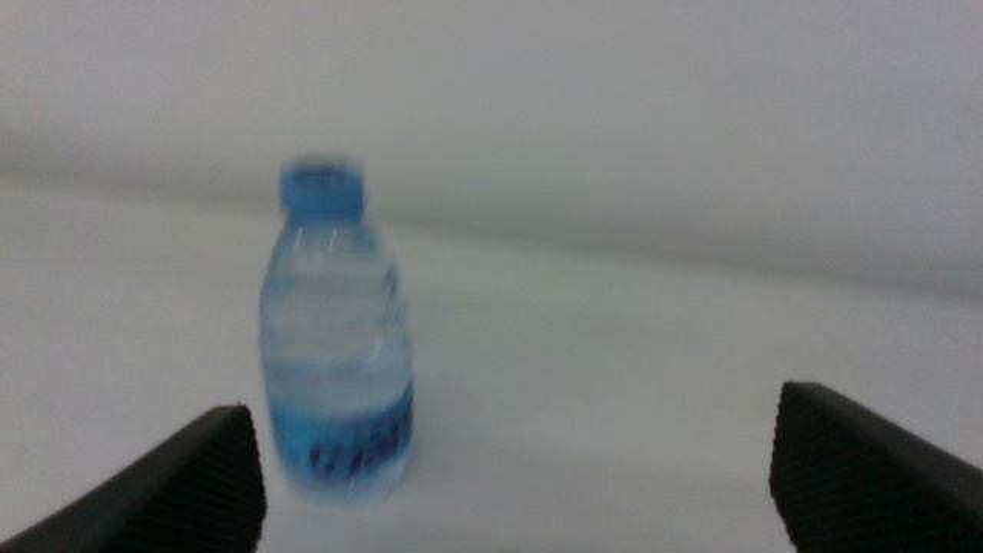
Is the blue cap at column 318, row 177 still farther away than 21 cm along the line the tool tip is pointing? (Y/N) N
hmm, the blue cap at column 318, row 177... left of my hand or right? left
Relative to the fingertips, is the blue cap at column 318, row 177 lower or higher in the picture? higher
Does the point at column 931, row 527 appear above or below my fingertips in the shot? below
